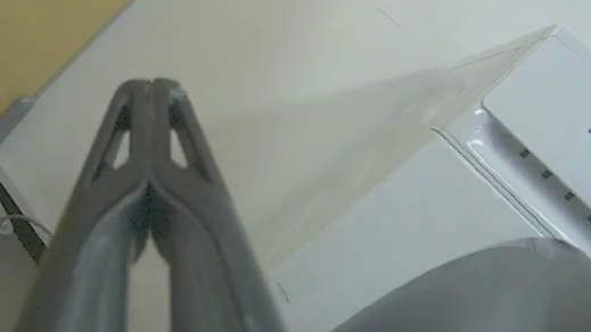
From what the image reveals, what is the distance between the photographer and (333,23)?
102.9 cm

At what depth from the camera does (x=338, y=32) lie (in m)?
1.029

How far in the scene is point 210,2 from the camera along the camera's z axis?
1056mm

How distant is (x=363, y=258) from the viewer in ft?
1.858

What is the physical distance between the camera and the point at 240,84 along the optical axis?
106.5cm

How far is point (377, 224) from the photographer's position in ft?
1.855
